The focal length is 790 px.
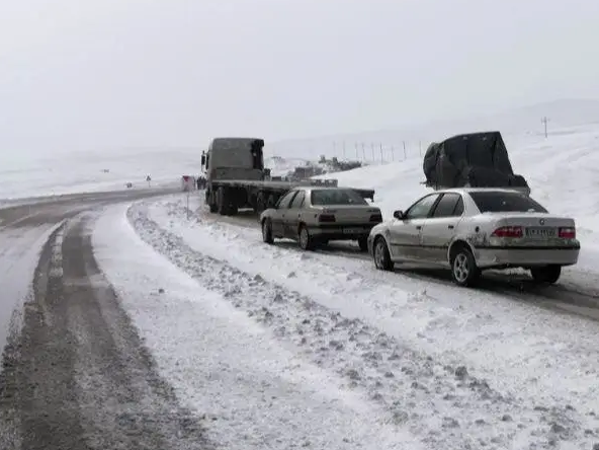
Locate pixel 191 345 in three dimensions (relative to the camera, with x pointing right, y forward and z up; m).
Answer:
(-1.07, 8.15, -1.21)

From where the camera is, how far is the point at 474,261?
11.4 metres

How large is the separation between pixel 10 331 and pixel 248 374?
3.68m

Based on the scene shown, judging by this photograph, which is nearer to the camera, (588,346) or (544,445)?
(544,445)

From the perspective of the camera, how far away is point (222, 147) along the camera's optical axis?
34.7 metres

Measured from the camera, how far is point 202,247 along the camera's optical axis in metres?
18.5

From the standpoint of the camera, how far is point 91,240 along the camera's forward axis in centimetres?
2145

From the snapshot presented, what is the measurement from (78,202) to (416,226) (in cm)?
3951

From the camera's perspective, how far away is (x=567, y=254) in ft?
37.0

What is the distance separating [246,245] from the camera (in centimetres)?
1876

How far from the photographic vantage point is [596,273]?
1267 centimetres

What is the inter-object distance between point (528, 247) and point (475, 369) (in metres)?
4.66

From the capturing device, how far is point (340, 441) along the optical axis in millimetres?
5182

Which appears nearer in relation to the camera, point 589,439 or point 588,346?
point 589,439

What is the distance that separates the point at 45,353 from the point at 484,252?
6090mm

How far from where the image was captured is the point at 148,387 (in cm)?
663

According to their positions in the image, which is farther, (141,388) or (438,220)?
(438,220)

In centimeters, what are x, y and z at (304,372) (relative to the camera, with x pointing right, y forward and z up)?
(5, 693, -127)

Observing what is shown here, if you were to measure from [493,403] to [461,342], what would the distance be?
6.99ft

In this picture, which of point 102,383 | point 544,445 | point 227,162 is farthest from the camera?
point 227,162

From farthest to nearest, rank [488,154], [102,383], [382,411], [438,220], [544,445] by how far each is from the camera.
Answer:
[488,154]
[438,220]
[102,383]
[382,411]
[544,445]

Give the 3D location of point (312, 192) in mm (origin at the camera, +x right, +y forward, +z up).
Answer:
(310, 18281, 764)

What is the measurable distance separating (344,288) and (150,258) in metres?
6.08
